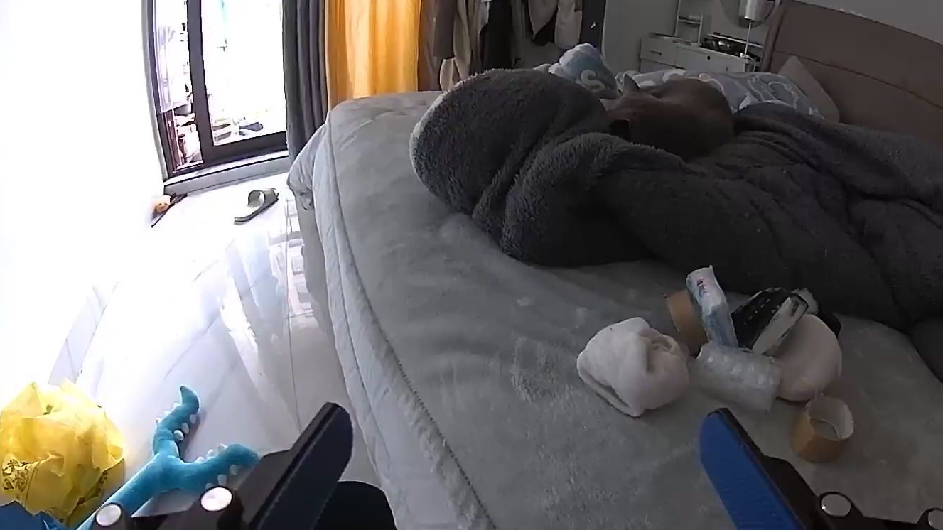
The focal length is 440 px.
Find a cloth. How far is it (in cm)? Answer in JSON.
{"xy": [639, 369], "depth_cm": 24.3}
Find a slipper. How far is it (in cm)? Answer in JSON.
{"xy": [260, 199], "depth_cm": 149.2}
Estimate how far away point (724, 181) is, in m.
0.430
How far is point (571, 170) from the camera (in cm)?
37.1
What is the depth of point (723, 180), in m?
0.430
